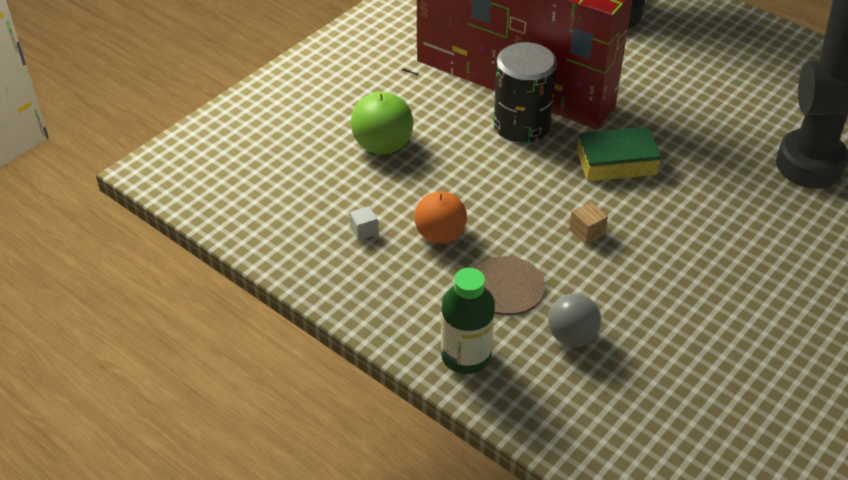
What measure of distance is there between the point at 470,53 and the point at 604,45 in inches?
8.04

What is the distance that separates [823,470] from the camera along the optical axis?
110.2cm

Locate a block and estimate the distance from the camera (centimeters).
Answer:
[364, 223], 130.4 centimeters

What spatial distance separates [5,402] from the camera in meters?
2.065

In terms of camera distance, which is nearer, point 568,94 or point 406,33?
point 568,94

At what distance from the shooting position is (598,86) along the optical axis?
55.57 inches

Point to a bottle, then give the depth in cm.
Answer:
[467,323], 112.5 cm

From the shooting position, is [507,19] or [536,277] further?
[507,19]

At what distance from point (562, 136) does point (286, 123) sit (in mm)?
359

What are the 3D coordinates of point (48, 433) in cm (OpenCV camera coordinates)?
(-67.3, 34.7, 201.8)

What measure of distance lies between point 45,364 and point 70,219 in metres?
0.390

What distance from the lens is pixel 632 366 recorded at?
3.909 feet

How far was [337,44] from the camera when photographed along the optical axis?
158.9cm

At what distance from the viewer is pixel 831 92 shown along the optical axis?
128.9cm

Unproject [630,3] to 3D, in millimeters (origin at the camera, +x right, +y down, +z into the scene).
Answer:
(252, -288, 1372)

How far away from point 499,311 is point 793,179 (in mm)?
425

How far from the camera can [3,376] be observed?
2.106m

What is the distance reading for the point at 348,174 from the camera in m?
1.400

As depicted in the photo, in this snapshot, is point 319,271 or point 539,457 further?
point 319,271
